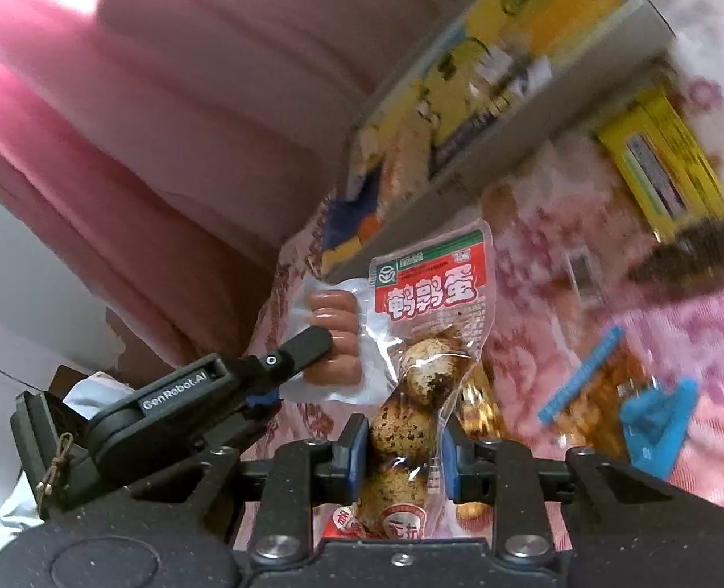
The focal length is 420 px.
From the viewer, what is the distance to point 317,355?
0.766 feet

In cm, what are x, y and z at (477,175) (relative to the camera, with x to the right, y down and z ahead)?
(7.8, -8.3, 27.8)

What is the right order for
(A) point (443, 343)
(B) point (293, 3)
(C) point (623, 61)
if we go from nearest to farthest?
(A) point (443, 343) → (C) point (623, 61) → (B) point (293, 3)

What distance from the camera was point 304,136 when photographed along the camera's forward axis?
27.33 inches

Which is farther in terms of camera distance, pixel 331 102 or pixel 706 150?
pixel 331 102

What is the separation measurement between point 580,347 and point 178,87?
2.235 feet

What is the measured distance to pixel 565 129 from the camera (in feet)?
0.789

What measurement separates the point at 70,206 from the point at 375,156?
19.56 inches

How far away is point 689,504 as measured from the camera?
2.07 inches

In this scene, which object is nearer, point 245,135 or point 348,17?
point 348,17

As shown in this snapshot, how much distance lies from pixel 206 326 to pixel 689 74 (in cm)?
77.8

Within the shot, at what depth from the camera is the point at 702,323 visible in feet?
0.554

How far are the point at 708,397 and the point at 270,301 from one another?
0.660 meters

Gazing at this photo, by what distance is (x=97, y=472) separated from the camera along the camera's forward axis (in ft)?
0.523

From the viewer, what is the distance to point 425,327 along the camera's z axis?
168 mm

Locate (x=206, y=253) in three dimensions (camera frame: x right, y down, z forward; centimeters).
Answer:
(-29.5, -7.9, 76.9)

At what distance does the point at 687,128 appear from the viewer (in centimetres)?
17.6

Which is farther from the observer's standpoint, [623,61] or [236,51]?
[236,51]

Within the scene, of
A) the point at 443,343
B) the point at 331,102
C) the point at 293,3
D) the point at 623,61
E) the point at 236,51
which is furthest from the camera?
the point at 331,102

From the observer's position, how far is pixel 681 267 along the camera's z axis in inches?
7.10

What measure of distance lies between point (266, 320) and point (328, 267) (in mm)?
337

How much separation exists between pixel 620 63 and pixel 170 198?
65.1 cm

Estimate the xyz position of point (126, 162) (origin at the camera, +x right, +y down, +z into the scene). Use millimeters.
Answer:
(-374, -210, 575)
